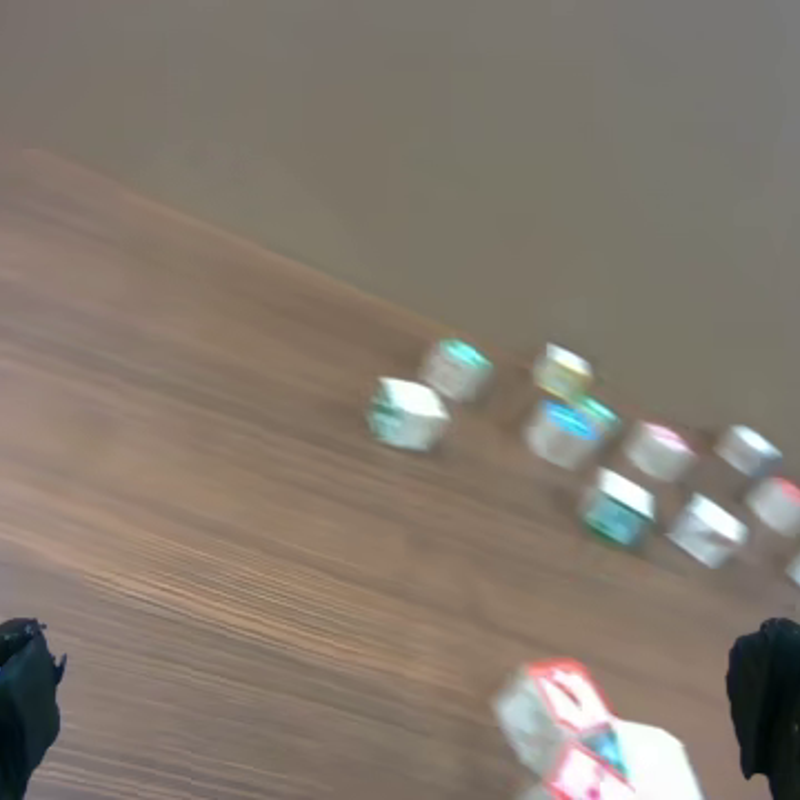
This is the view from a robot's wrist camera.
What's the minimum gripper opening that fits around the cube near (x=407, y=414) (cm)? Digits only.
Answer:
4.8
How far is the cube near (x=407, y=414) from where the picture was taken (cm)? Digits only.
Answer:
42.4
